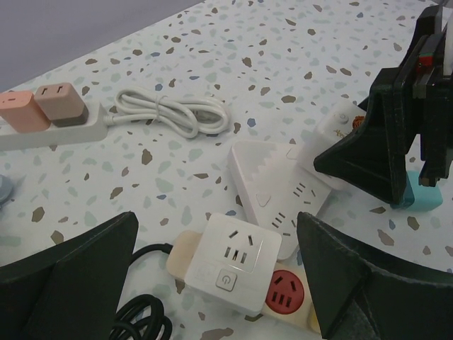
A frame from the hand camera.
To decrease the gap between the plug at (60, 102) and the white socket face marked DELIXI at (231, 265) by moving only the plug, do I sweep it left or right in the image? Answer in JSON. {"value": "right"}
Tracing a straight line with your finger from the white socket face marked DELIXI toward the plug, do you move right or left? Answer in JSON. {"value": "left"}
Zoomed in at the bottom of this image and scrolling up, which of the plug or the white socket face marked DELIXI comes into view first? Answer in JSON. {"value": "the white socket face marked DELIXI"}
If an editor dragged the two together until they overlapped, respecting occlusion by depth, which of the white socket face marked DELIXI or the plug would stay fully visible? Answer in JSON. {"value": "the white socket face marked DELIXI"}
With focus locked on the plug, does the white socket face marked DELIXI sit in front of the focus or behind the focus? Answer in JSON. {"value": "in front of the focus"}
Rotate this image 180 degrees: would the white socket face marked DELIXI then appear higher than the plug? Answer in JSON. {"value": "yes"}
